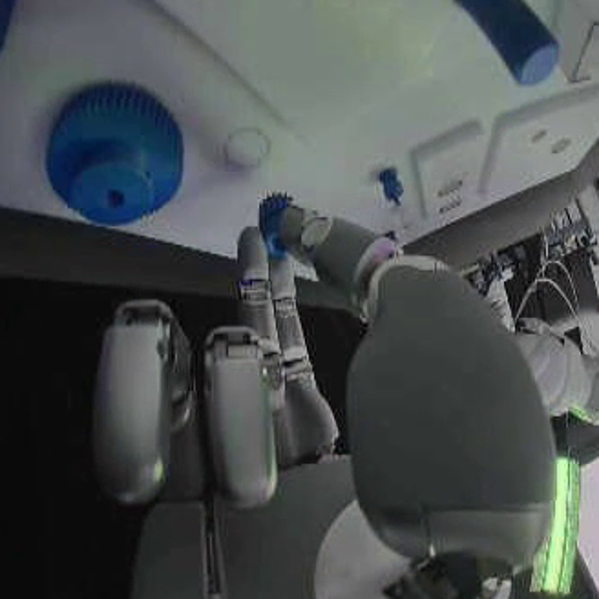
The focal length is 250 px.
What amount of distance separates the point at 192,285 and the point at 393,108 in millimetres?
231

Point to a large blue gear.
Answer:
(114, 148)

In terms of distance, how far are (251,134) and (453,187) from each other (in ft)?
0.569

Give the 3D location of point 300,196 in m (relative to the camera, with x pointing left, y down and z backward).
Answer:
(0.000, -0.057, -0.166)

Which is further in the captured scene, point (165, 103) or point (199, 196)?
point (199, 196)

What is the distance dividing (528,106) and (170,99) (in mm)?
209

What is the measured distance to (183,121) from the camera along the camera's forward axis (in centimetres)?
9.1

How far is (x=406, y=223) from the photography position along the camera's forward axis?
0.817 ft

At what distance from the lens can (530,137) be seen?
0.402 feet

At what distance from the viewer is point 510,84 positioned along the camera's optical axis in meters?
0.090

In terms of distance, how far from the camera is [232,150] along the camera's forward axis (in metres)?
0.114

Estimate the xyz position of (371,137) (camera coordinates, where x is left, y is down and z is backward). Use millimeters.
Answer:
(-39, -76, -129)

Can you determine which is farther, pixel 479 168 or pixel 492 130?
pixel 479 168

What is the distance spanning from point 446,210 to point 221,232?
21.8 cm

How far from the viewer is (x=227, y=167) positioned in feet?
0.406

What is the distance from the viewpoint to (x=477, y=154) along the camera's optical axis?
0.478ft

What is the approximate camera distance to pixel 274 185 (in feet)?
0.487

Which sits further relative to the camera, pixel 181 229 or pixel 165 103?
pixel 181 229
